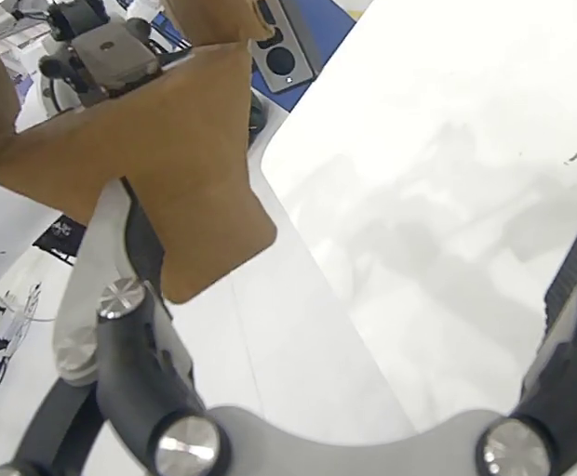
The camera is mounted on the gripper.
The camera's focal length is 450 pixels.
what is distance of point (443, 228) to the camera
Roughly 348 mm.
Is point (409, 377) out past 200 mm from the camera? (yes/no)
yes
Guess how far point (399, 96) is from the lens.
I'd estimate 471 mm.
